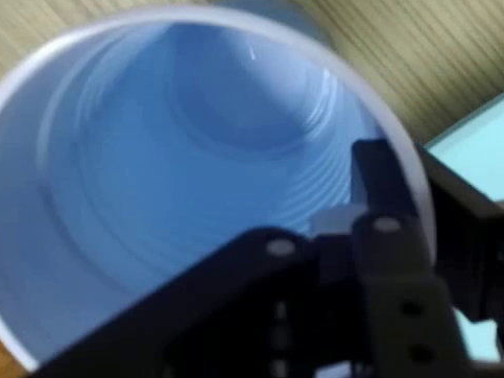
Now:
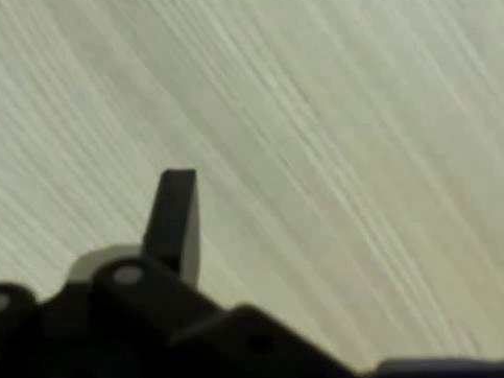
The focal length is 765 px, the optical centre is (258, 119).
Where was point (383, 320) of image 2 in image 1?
out of view
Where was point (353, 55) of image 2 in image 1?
out of view
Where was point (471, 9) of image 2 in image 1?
out of view
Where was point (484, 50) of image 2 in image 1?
out of view
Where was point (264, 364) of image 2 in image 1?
on the gripper
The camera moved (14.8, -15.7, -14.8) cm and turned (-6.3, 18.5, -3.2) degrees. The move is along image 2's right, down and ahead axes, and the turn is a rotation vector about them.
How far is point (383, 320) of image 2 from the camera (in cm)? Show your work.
Match in image 1: out of view, so can't triangulate
Depth: about 46.7 cm
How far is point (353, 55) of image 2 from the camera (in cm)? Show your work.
Match in image 1: out of view, so can't triangulate
Depth: about 39.0 cm
